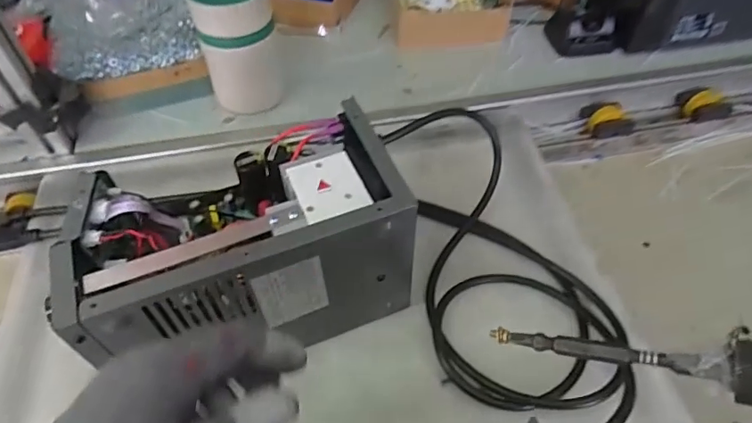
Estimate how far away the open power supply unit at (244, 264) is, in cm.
43.4
